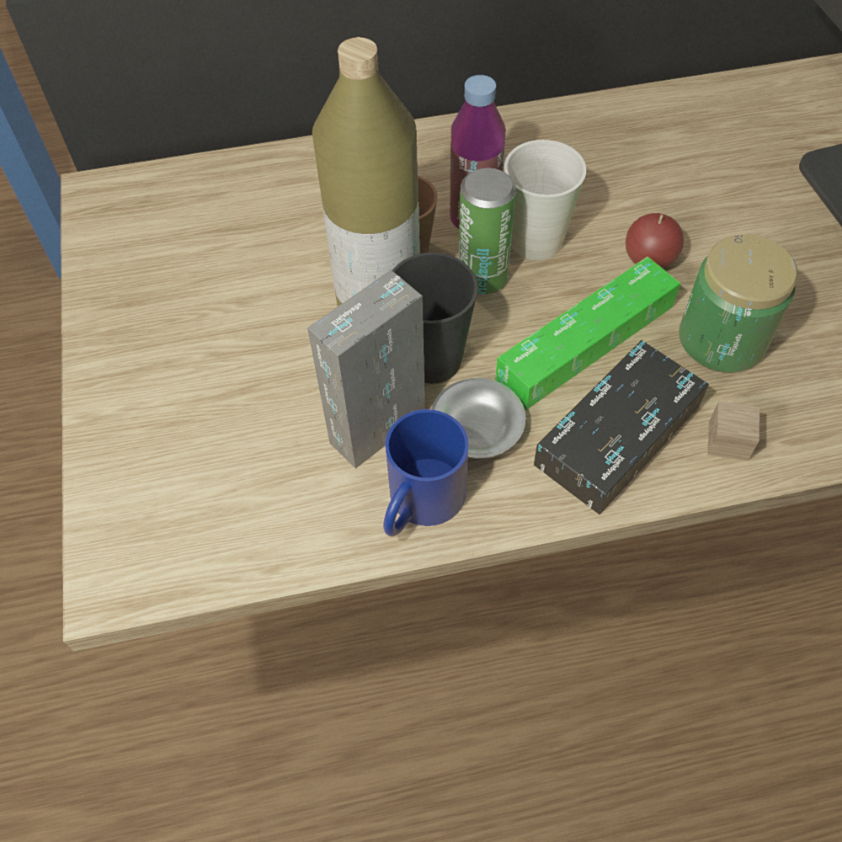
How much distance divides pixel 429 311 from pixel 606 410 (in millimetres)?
201

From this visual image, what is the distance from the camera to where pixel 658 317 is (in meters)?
0.968

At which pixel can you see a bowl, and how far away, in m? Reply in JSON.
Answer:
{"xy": [484, 414], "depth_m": 0.903}

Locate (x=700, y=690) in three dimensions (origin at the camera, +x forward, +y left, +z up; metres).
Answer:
(1.642, -0.493, -0.474)

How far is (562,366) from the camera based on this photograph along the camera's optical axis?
2.924 feet

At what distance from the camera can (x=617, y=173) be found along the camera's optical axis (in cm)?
108.2

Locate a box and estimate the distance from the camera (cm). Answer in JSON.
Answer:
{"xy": [370, 365], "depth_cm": 77.0}

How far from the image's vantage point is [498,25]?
1.187 meters

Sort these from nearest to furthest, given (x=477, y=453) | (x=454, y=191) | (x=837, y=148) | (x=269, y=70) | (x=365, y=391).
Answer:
1. (x=365, y=391)
2. (x=477, y=453)
3. (x=454, y=191)
4. (x=837, y=148)
5. (x=269, y=70)

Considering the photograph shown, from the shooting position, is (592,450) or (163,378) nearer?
(592,450)

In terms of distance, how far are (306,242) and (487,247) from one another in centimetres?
22.4

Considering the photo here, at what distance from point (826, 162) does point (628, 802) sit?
41.30 inches

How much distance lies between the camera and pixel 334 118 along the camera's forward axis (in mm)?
751

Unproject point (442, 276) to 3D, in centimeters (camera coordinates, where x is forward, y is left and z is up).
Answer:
(88.9, -2.0, 13.8)

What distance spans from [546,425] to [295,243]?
0.355m

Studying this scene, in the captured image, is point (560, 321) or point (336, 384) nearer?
point (336, 384)

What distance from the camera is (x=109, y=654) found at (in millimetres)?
1694

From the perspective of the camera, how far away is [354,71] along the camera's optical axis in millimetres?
719

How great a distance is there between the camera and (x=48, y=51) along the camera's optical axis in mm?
1090
